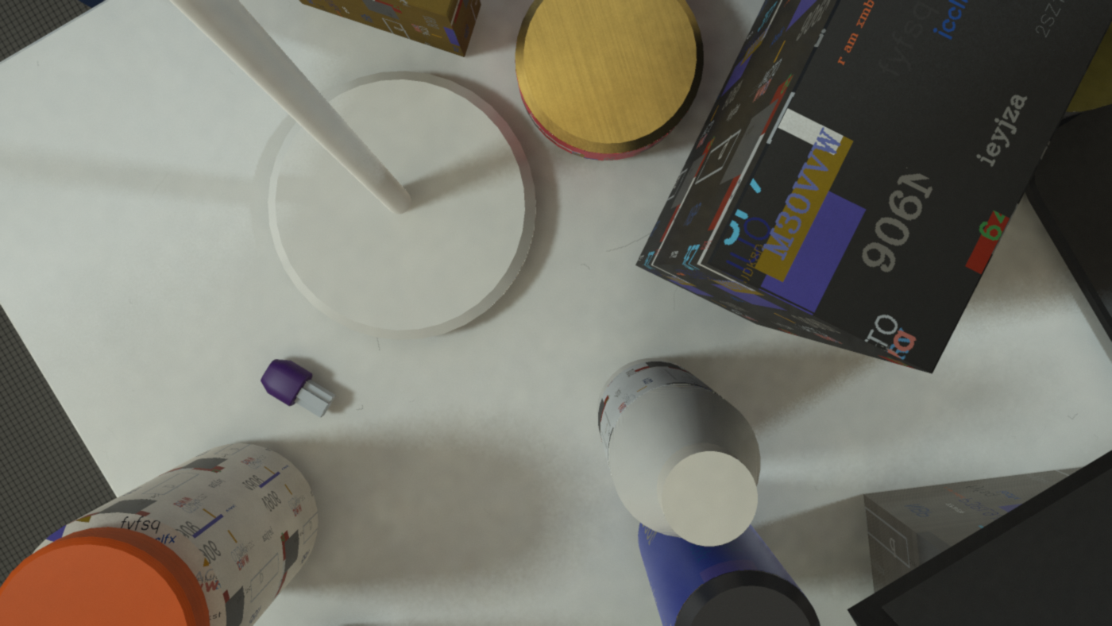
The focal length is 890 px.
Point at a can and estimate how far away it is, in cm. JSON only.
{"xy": [608, 72], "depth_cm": 39.6}
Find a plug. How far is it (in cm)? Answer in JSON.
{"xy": [295, 387], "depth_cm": 42.3}
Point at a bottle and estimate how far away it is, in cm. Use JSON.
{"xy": [678, 453], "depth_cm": 28.5}
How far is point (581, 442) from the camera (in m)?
0.440
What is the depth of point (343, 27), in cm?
42.9
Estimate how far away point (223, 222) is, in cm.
43.3
